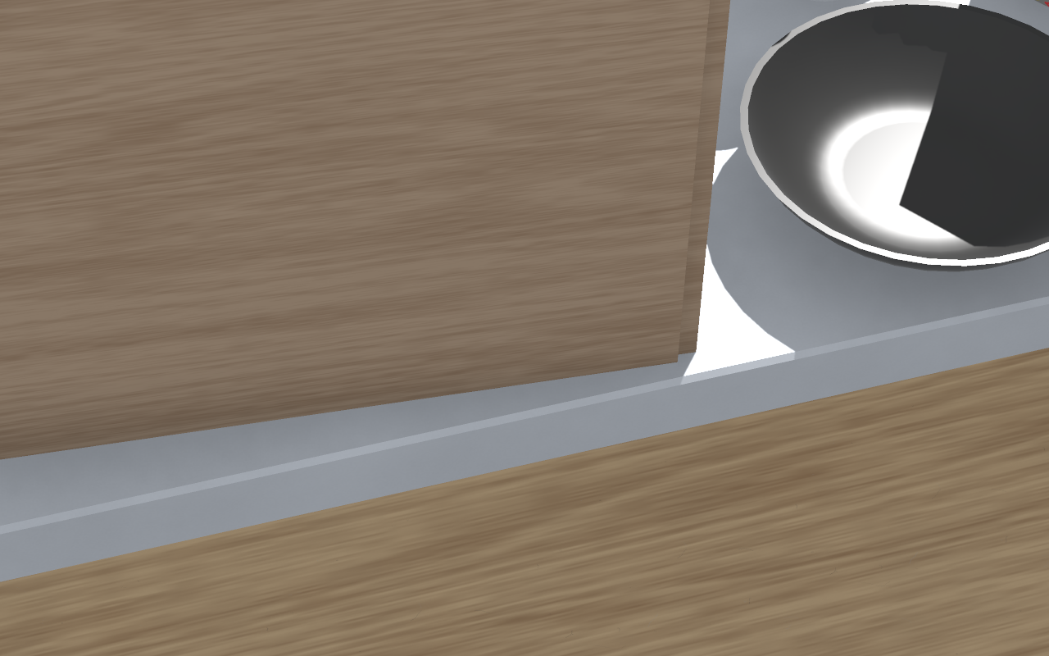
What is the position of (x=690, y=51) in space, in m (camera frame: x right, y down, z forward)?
(0.053, -0.088, 0.790)

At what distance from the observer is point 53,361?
0.836 metres

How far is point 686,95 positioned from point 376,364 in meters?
0.151

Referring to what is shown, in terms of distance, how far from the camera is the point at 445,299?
0.852m

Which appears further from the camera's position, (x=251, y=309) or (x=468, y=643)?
(x=468, y=643)

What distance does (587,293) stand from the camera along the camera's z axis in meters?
0.864

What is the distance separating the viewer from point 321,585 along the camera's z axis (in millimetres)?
1712

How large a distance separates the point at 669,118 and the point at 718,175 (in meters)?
0.159

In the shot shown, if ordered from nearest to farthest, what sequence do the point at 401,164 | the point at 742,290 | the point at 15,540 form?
the point at 401,164 < the point at 15,540 < the point at 742,290

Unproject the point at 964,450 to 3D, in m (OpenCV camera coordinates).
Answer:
(0.318, 0.088, 1.801)

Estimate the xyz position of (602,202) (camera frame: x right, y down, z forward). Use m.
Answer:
(0.026, -0.042, 0.833)

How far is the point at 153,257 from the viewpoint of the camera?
2.655ft

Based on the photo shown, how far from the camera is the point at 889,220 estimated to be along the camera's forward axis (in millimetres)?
946

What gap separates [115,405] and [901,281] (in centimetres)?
29.3

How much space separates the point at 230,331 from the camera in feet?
2.764

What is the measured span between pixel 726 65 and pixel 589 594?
759 mm

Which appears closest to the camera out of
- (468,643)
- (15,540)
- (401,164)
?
(401,164)

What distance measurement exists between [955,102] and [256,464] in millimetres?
321

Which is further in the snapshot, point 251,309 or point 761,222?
point 761,222

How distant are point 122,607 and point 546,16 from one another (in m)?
1.013

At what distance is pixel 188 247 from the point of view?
2.655 feet

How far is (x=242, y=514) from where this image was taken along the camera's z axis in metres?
0.878
